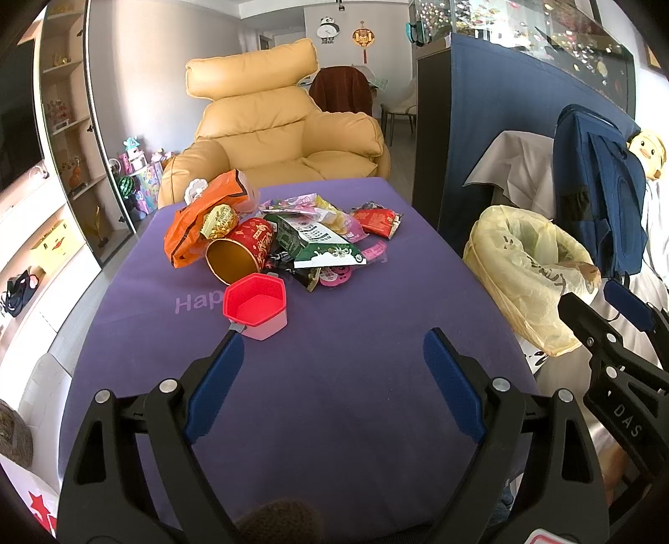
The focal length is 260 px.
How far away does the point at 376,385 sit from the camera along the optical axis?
0.684 ft

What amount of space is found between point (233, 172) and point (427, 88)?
832 millimetres

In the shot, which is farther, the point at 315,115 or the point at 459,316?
the point at 315,115

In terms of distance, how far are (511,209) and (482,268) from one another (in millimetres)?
168

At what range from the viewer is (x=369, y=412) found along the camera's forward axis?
0.621ft

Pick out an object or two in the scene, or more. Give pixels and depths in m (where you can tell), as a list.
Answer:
- red paper cup (243, 251)
- orange snack bag (188, 234): 0.273 m
- green-and-white carton (318, 247): 0.274 m
- red hexagonal cup (256, 306): 0.277 m
- yellow armchair (276, 130): 0.985 m
- purple tablecloth (335, 377): 0.216 m

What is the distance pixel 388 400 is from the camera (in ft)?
0.643

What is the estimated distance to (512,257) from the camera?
0.897 ft

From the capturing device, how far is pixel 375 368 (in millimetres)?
222

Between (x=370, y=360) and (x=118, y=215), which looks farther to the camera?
(x=118, y=215)

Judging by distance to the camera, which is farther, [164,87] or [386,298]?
[164,87]

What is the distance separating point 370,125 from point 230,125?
0.632m

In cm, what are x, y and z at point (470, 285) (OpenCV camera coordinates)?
(17.8, 2.4, 29.8)

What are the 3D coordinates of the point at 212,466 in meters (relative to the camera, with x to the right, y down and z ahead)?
(-0.098, 0.163, 0.146)

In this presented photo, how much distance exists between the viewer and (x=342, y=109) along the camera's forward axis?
1.839 metres

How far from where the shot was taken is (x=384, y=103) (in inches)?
128.28

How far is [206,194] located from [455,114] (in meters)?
0.648

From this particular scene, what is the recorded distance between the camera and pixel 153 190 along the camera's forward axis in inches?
69.26
